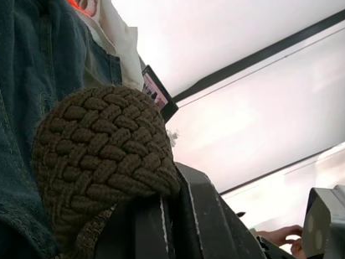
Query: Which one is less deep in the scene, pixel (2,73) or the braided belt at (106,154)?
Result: braided belt at (106,154)
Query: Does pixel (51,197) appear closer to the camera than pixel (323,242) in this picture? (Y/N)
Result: Y
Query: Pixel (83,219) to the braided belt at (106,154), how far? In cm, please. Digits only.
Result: 1.5
